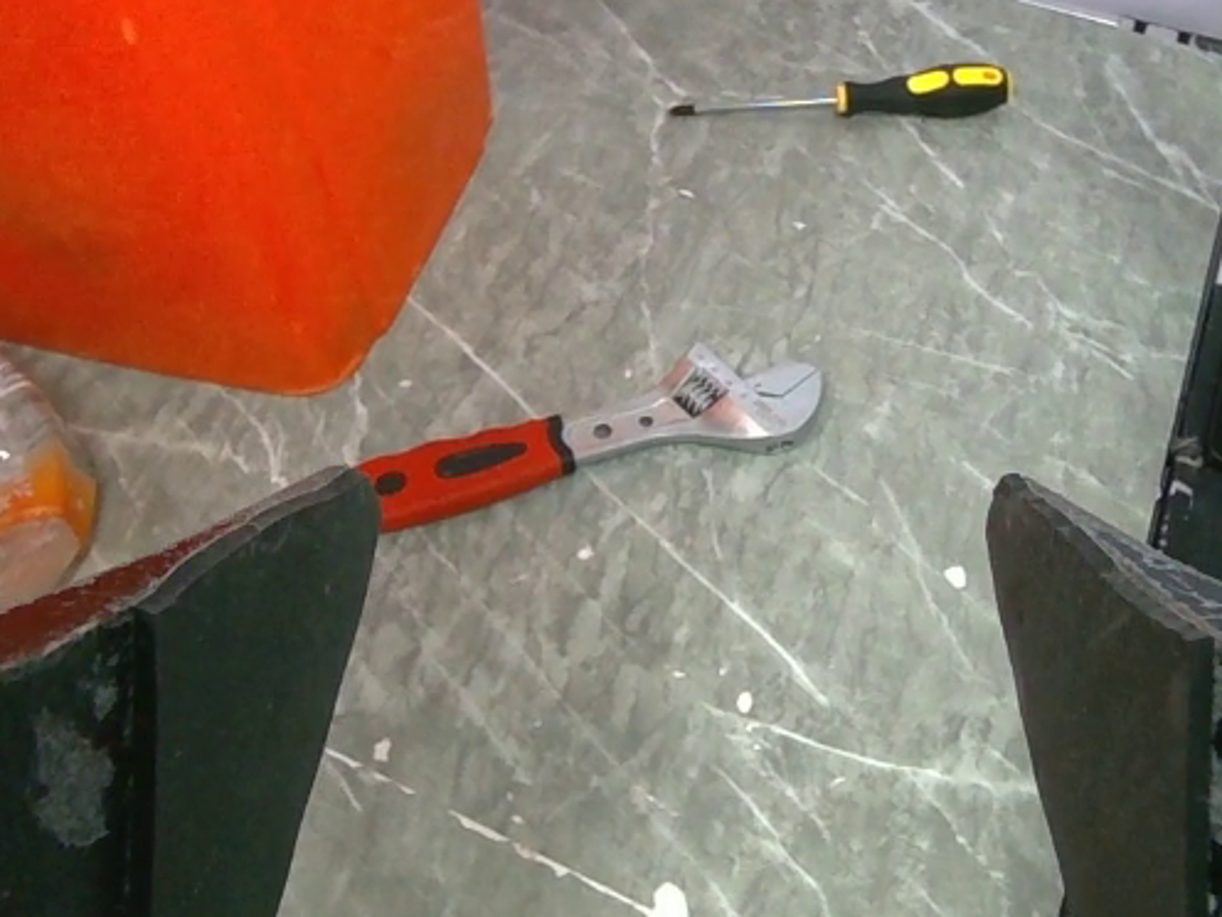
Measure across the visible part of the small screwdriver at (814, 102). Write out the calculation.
True size ≈ 19.9 cm
Edges: (671, 114), (1007, 86)
Size in pixels = √((1007 − 671)² + (114 − 86)²) = 337 px
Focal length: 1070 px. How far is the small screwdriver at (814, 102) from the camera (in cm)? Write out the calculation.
Depth = focal length × true size / size in pixels = 1070 × 19.9 / 337 = 63.2 cm
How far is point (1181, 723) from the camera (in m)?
0.09
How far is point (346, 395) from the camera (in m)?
0.51
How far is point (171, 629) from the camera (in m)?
0.09
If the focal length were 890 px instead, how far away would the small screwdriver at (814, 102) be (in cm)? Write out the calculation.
Depth = focal length × true size / size in pixels = 890 × 19.9 / 337 = 52.6 cm
